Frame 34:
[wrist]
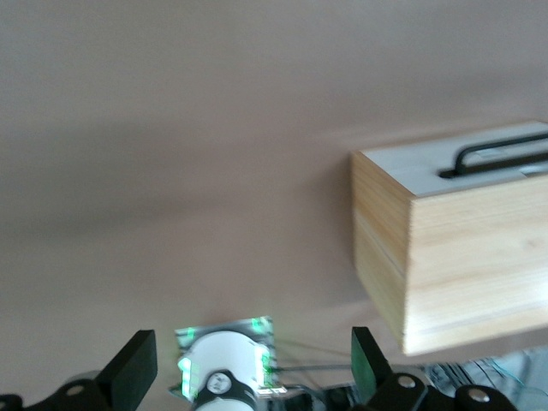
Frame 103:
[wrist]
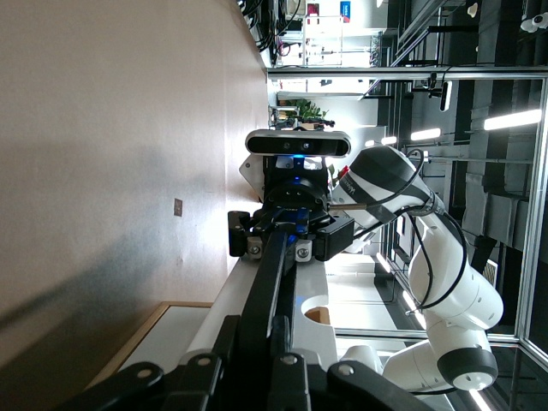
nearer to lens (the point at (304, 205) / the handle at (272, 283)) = The handle at (272, 283).
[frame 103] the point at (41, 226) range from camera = 22.6 cm.
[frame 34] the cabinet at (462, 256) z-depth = 41.3 cm.
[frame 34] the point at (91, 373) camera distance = 67.0 cm.
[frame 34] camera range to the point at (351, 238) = 63.2 cm.
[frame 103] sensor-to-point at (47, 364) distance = 23.3 cm.
